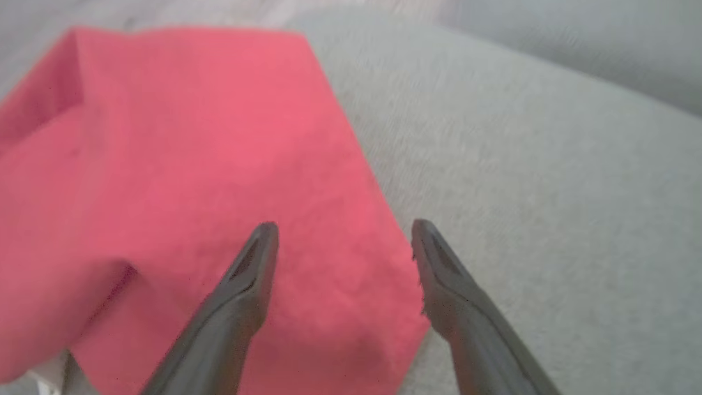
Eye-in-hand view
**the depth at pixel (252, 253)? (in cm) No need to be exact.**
9 cm.

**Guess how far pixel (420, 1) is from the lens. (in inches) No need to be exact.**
41 in.

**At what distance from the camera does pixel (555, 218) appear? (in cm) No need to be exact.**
19 cm.

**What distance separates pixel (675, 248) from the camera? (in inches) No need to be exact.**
7 in.

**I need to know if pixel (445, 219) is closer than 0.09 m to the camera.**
No.

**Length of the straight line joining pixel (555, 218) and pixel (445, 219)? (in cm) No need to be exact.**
6 cm.

